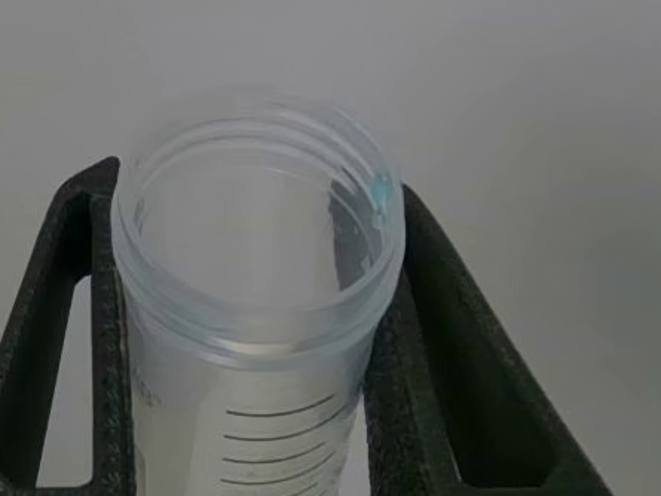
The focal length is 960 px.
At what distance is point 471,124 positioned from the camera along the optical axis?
1.069ft

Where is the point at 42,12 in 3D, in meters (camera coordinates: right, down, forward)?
(-0.103, -0.084, 0.330)

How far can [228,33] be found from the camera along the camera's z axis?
1.051 feet

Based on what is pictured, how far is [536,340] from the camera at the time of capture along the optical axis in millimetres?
378

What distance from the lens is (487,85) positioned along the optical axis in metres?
0.31

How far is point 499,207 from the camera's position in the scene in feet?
1.13

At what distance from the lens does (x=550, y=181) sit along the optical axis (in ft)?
1.09

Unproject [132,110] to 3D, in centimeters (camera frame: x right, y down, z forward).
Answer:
(-7.4, -5.1, 35.0)

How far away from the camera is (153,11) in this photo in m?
0.32

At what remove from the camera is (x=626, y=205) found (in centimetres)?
33.5

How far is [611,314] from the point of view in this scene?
366 millimetres
